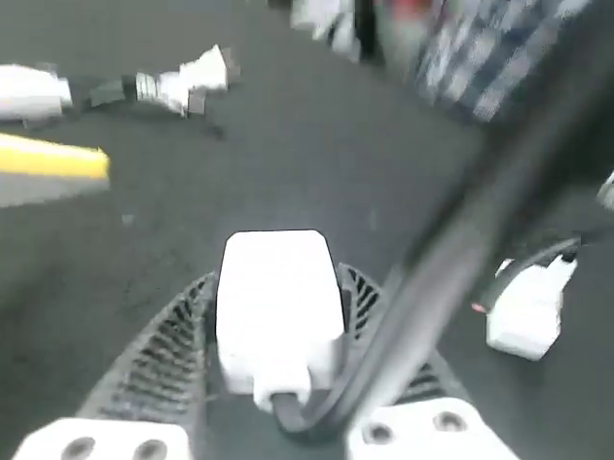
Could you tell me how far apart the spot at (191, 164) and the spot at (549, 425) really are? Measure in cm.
approx 27.4 cm

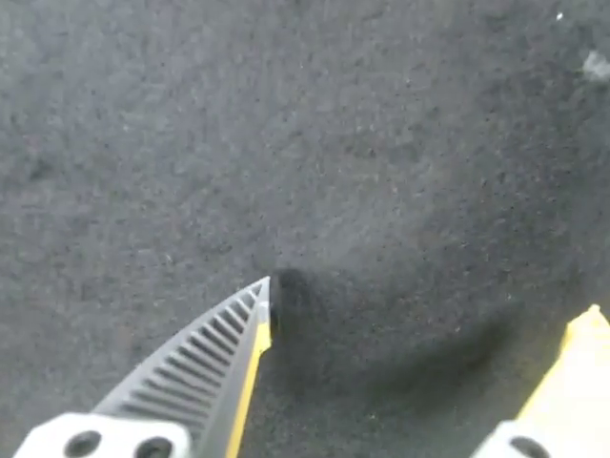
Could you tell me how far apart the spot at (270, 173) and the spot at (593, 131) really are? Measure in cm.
approx 8.8 cm

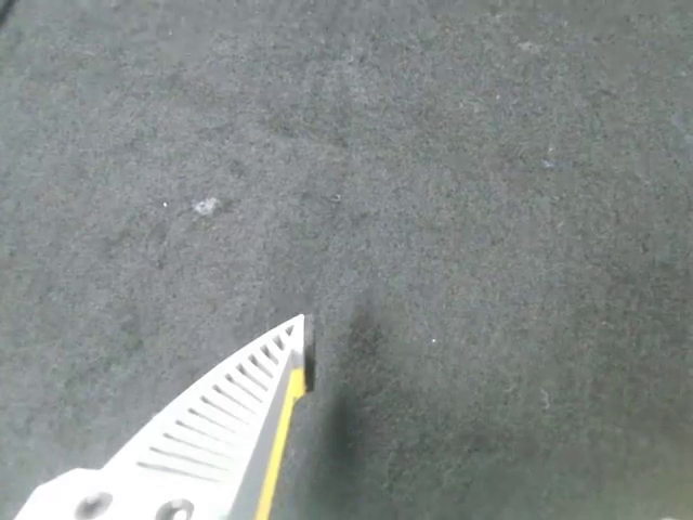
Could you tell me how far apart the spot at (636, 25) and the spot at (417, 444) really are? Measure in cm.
approx 16.5 cm

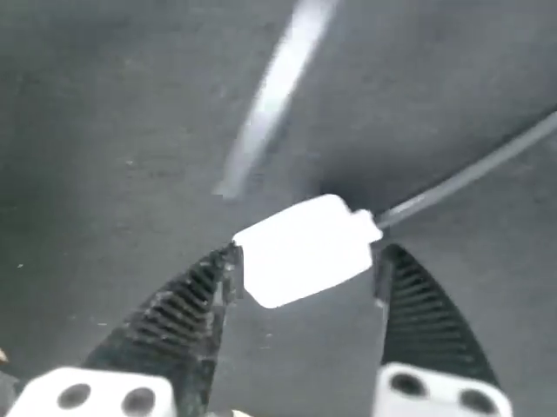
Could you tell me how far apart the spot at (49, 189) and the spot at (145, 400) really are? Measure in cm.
approx 12.1 cm

